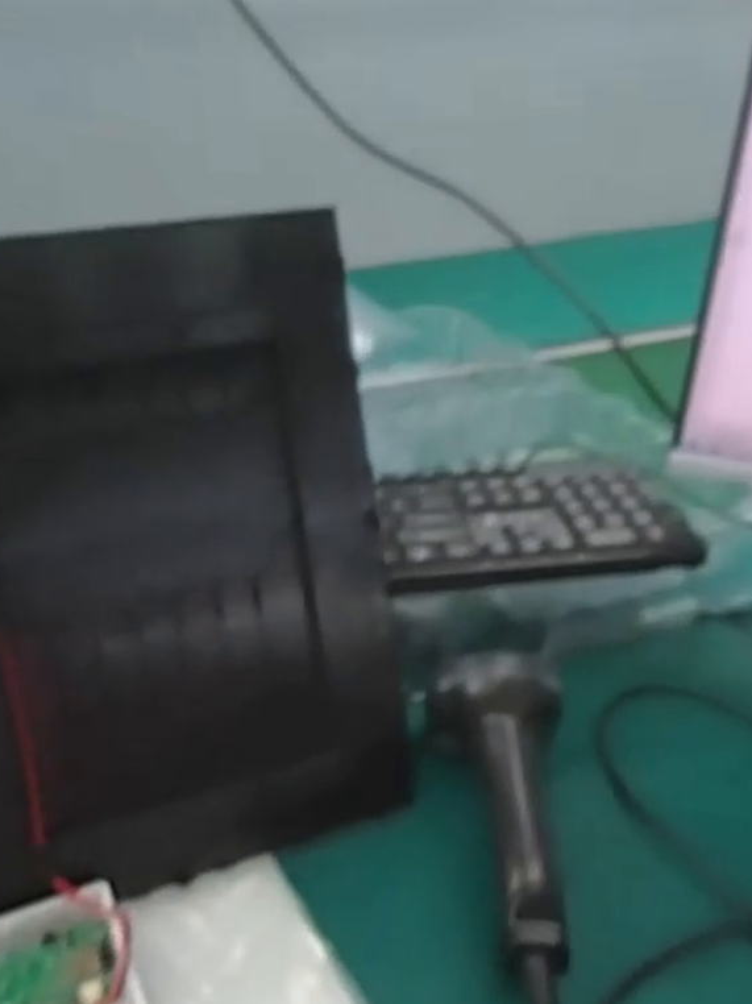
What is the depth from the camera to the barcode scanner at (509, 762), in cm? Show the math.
Edges: (509, 652), (517, 970)
True size across the line of sight ≈ 15.1 cm
Apparent size = √((517 - 509)² + (970 - 652)²) = 318 px
Focal length ≈ 970 px
Distance = focal length · true size / apparent size = 970 · 15.1 / 318 = 46.1 cm
